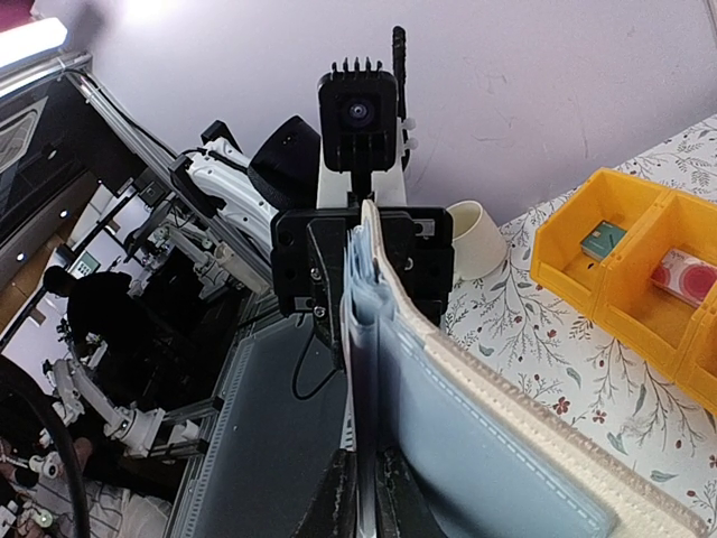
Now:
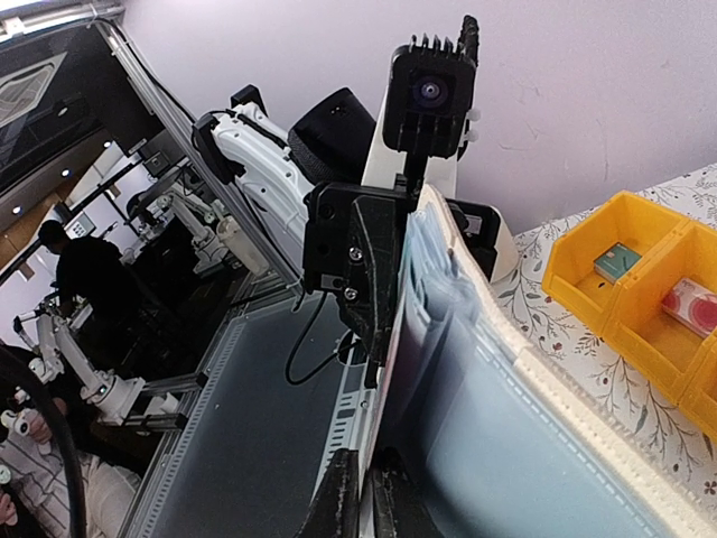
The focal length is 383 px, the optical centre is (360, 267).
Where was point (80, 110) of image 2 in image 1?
[67, 152]
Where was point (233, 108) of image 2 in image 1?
[204, 145]
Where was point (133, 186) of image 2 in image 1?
[131, 219]
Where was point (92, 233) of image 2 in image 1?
[98, 270]
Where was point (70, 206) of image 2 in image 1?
[72, 247]
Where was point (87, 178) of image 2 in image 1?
[86, 216]
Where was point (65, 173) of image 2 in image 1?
[63, 214]
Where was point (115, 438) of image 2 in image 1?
[145, 470]
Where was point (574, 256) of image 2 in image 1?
[558, 240]
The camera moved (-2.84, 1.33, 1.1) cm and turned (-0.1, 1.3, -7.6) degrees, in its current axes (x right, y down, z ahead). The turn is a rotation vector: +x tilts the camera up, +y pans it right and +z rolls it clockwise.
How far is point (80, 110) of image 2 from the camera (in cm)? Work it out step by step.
In image 1: (67, 152)
Lens distortion: too large to triangulate
Depth ~ 367.4 cm
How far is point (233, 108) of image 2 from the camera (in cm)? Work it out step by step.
In image 1: (204, 145)
Lens distortion: too large to triangulate
Depth ~ 40.3 cm
